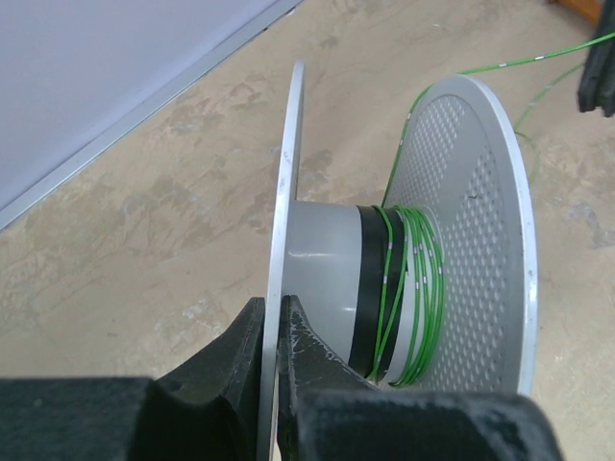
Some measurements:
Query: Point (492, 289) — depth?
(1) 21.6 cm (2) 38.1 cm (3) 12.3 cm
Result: 3
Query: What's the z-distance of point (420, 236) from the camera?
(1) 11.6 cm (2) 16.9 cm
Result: 2
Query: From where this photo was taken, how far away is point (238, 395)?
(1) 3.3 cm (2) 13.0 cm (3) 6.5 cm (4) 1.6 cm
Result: 3
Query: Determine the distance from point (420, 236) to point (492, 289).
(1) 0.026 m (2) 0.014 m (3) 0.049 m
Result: 3
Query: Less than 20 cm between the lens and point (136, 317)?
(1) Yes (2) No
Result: 2
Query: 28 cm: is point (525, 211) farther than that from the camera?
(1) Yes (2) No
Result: 2
